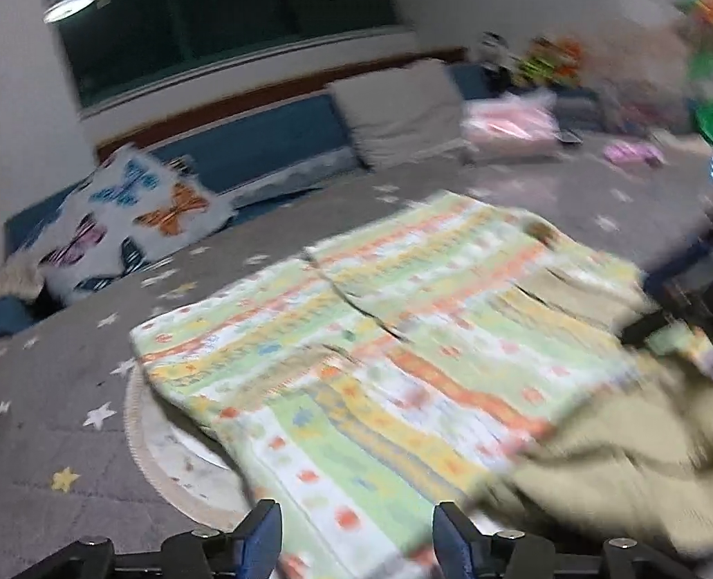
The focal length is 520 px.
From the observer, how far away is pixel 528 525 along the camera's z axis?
0.550ft

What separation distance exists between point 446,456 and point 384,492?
2.9 centimetres

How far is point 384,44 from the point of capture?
2.85 meters

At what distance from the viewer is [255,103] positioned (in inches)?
87.99

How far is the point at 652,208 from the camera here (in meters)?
0.43

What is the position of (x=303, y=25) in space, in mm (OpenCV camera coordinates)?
(-301, -1554, 2706)

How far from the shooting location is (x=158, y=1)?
2246 millimetres

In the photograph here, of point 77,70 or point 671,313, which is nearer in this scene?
point 671,313

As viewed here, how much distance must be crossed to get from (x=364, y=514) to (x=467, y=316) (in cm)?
17.2

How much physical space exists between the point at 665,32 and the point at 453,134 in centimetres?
105.8

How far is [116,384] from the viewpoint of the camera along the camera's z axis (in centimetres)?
34.2

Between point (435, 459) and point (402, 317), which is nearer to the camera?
point (435, 459)

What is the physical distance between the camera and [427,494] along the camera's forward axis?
17.9 centimetres

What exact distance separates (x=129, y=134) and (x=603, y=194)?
2.02 meters

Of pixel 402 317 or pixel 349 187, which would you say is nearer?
pixel 402 317

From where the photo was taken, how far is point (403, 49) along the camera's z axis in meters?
2.93

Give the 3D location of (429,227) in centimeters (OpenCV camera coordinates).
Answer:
(6.6, -5.8, 46.5)

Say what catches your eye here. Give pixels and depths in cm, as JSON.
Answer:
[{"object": "shirt", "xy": [390, 372], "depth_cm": 25.8}]
